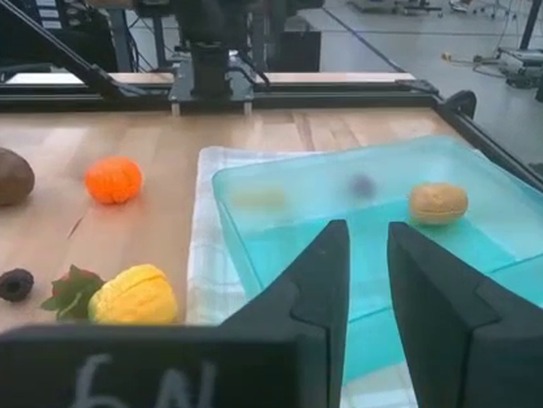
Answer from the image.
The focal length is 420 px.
### How far across, left or right, is the teal tupperware near (521, 236) from the jaws? Report lengths in mm.
170 millimeters to the right

### How far off is the teal tupperware near (521, 236) from whoever took this picture? Report lengths in mm.
384 millimeters

